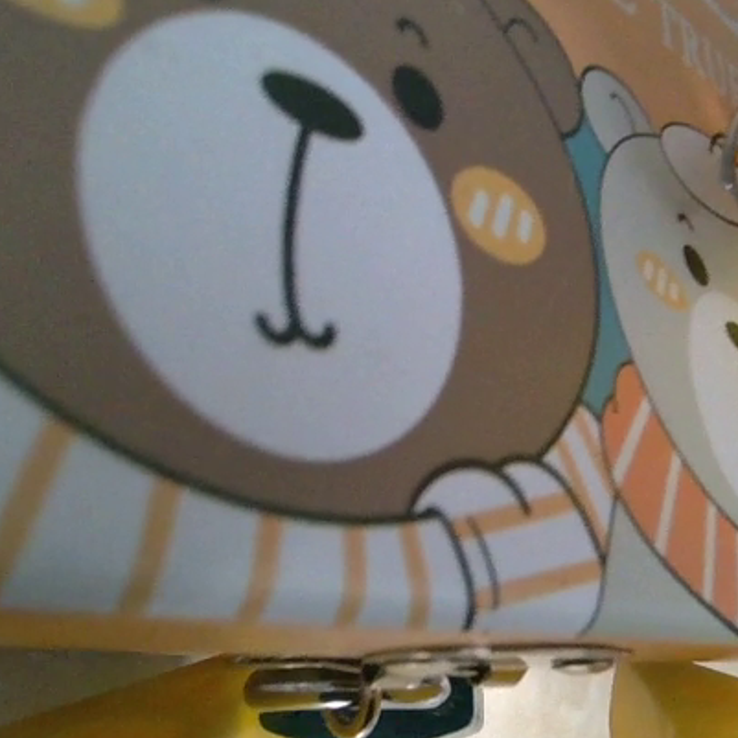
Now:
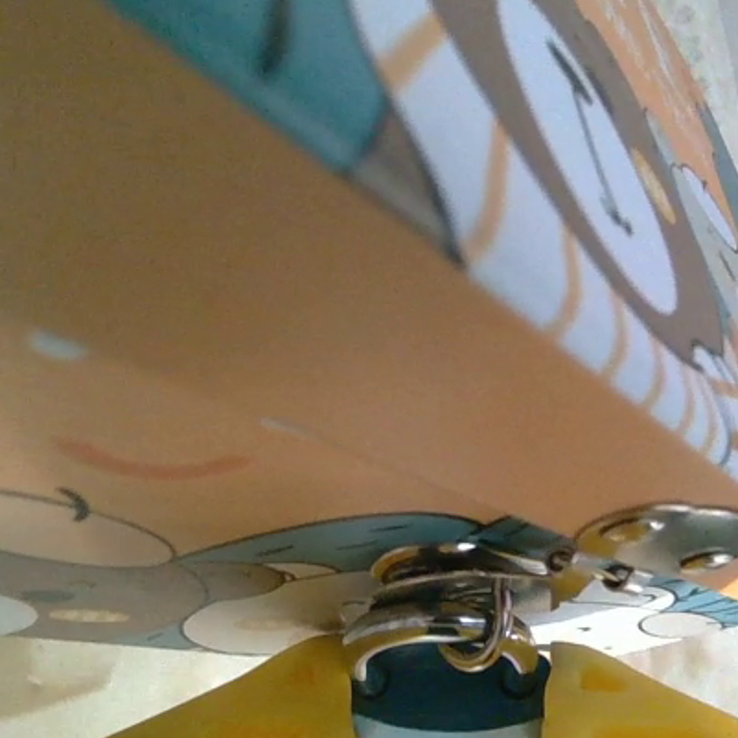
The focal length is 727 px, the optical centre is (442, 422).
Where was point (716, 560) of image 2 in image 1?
moved
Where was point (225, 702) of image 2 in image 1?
on the gripper
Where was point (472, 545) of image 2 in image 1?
moved
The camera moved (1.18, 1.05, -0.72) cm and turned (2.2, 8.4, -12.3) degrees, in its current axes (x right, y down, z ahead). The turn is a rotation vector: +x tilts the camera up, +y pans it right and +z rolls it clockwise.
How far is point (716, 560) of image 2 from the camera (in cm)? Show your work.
In image 1: it moved, so can't triangulate
Depth: about 7.5 cm
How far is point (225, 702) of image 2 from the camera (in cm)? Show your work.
In image 1: it moves with the camera, so can't triangulate
Depth: about 7.5 cm
